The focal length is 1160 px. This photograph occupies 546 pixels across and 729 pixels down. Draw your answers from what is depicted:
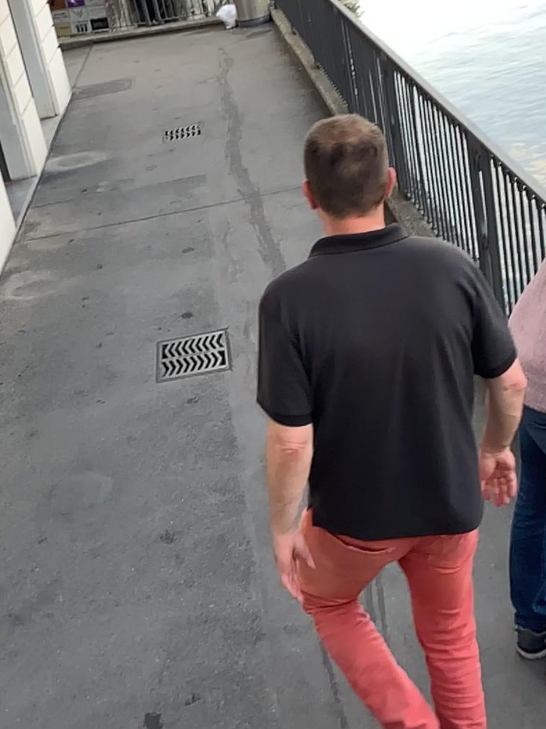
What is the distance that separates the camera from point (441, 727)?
2.95m

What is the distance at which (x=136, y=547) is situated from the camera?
15.6 feet

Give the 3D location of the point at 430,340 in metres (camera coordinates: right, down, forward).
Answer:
(0.33, -0.05, 2.42)

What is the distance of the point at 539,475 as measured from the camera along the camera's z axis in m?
3.50

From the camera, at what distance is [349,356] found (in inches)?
93.5

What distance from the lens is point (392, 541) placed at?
103 inches

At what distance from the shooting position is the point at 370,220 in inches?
94.7

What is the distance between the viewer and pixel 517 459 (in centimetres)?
351

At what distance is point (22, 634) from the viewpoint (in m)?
4.33

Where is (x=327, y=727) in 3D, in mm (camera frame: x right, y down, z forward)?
(165, 1117, 3663)

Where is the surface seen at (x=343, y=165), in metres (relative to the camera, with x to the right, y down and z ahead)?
(0.14, -0.40, 2.33)

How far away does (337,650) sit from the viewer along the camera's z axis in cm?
282
